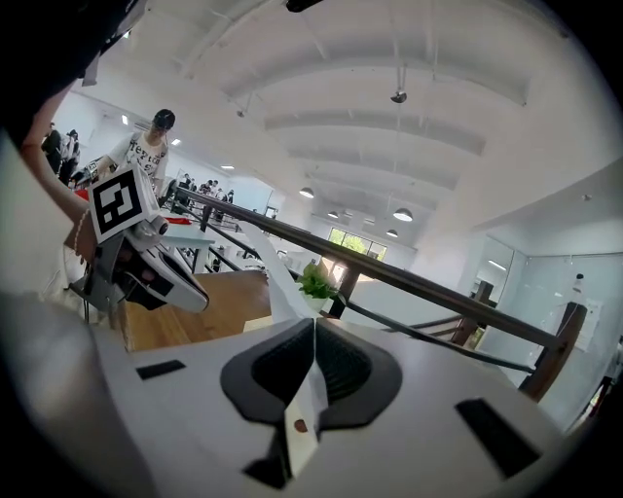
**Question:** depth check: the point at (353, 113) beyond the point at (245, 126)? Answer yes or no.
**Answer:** No.

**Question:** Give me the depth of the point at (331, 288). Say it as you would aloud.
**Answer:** Fifty-two centimetres.

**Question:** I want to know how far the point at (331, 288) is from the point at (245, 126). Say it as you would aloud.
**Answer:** Five hundred one centimetres.

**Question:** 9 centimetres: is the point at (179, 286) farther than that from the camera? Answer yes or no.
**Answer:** Yes.

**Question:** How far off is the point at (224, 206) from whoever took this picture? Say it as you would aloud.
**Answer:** One hundred two centimetres.

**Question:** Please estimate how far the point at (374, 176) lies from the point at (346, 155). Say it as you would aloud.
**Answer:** One hundred eight centimetres.

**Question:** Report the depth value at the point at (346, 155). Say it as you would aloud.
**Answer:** Three hundred sixty-seven centimetres.

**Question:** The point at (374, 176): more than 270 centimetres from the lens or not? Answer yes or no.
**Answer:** Yes.

